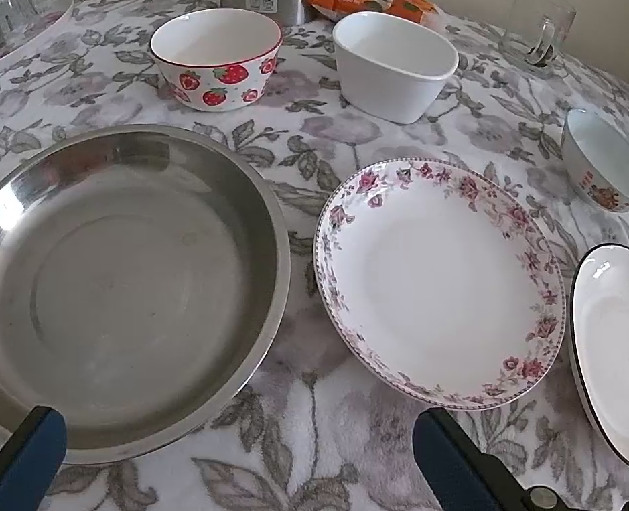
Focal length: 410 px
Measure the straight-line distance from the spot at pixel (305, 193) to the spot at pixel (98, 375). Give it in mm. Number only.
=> 189
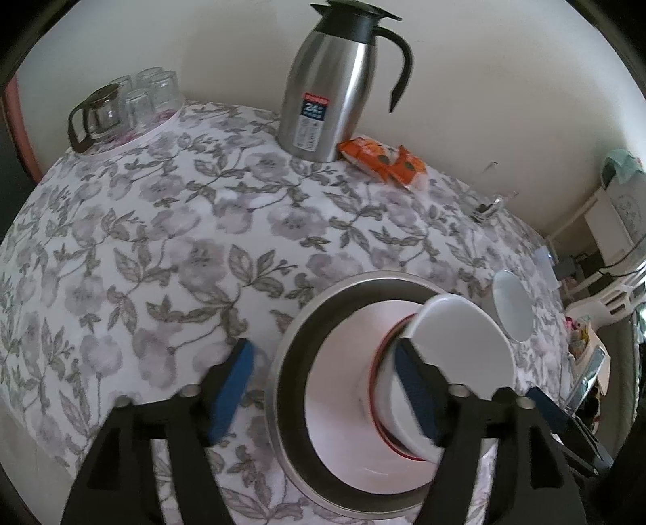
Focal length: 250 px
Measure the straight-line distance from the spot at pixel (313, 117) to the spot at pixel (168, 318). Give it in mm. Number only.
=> 321
